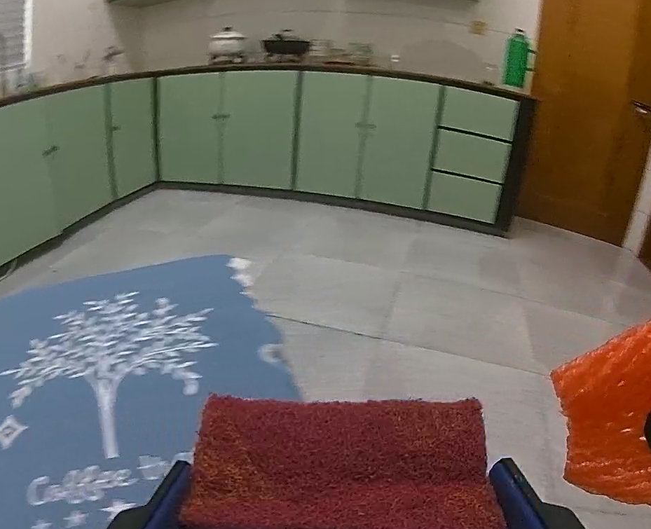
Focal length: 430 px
### What's the 3D distance the spot at pixel (138, 258) to the spot at pixel (298, 448)?
5.8 feet

### What distance separates the spot at pixel (439, 336) from the camera?
4.2 feet

### Between the spot at pixel (478, 93) and the spot at pixel (542, 378), how far is it?
4.6 feet

### How much farther off is the spot at pixel (517, 216) than the spot at pixel (478, 93)?
2.2 feet

### Can you estimate how far the spot at pixel (133, 19) is from the spot at pixel (517, 216)?
9.8 feet

### farther from camera: the spot at pixel (542, 378) or the spot at pixel (133, 19)?
The spot at pixel (133, 19)

